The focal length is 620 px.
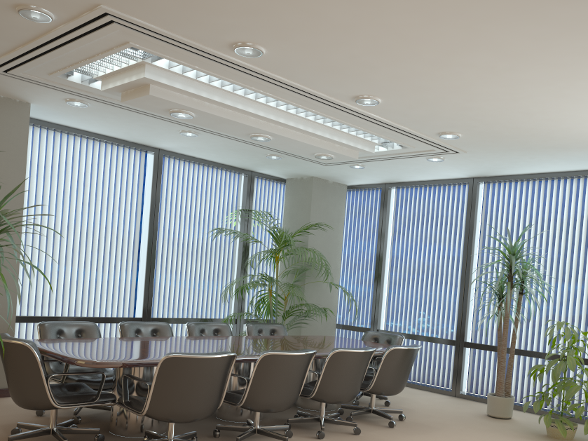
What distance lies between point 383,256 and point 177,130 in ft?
12.6

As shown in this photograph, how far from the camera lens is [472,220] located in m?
8.46

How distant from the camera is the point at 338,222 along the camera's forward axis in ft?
32.7

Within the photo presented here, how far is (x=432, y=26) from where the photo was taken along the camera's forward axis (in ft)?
12.8

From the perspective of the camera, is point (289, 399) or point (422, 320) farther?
point (422, 320)

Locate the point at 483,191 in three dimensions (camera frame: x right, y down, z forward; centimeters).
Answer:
(263, -39, 857)

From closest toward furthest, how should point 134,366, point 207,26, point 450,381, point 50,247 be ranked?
1. point 207,26
2. point 134,366
3. point 50,247
4. point 450,381

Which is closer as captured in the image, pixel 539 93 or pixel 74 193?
pixel 539 93

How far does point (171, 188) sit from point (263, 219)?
1645 millimetres

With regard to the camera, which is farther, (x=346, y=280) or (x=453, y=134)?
(x=346, y=280)

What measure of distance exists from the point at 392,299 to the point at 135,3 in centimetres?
643

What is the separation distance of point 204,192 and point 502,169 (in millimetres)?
4127

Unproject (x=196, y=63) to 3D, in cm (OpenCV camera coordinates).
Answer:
(-74, -119, 495)

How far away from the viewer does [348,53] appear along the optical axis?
4451 millimetres

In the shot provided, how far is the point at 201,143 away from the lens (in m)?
7.88

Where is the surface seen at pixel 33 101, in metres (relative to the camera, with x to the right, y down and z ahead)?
(-2.63, -1.19, 6.56)

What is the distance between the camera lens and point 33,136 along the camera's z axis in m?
7.47

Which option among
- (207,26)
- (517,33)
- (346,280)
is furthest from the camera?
(346,280)

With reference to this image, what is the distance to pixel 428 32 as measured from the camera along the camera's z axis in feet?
13.1

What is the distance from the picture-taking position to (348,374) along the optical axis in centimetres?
558

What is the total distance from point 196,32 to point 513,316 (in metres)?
5.64

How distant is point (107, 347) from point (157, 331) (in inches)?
63.5

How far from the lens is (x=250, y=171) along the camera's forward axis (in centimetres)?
956
